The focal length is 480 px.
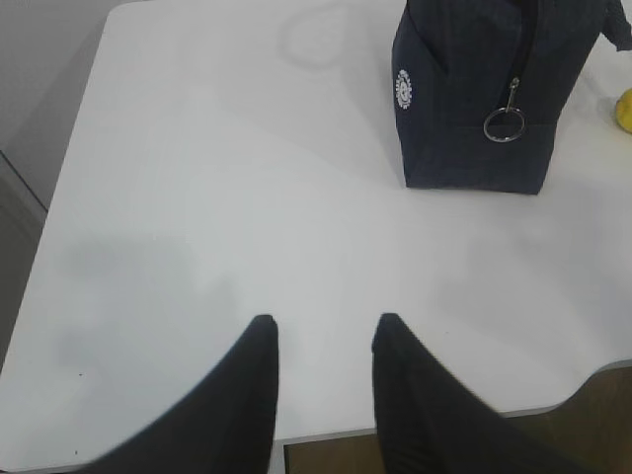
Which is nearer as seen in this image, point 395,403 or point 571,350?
point 395,403

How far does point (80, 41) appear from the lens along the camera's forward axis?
65.0cm

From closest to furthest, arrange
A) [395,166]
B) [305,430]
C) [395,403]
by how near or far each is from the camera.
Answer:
[395,403] → [305,430] → [395,166]

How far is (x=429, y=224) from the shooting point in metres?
0.426

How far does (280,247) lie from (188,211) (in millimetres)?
97

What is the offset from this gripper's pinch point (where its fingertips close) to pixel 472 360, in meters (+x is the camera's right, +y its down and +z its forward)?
(0.111, 0.067, 0.236)

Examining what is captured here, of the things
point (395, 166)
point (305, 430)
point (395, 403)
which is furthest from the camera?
point (395, 166)

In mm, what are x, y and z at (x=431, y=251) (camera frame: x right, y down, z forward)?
(97, 26, 410)

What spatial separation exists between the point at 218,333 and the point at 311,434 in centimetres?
10.4

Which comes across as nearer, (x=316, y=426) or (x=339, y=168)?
(x=316, y=426)

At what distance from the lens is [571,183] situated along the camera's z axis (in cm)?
44.2

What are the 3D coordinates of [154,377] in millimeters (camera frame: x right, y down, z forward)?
(-120, 117, 363)

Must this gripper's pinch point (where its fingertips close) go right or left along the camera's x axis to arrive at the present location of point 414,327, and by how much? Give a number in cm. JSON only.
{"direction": "right", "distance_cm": 7.2}

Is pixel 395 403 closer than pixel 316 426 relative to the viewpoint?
Yes

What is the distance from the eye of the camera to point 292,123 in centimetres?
50.4

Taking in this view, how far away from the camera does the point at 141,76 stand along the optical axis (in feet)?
1.837

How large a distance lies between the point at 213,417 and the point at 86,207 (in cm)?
43.4

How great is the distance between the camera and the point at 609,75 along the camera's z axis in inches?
20.36

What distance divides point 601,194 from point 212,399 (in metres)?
0.448

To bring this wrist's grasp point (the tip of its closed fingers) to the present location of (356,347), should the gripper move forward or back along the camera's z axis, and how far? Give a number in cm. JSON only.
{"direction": "forward", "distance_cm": 24.7}

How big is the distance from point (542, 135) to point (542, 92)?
40 mm

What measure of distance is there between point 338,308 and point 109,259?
0.670 feet

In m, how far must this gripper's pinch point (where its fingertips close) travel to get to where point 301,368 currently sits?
0.252

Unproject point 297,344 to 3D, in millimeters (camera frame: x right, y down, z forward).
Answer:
(-14, 94, 371)

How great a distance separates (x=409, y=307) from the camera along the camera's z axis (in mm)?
383

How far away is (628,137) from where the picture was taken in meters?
0.470

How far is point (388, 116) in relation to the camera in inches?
19.78
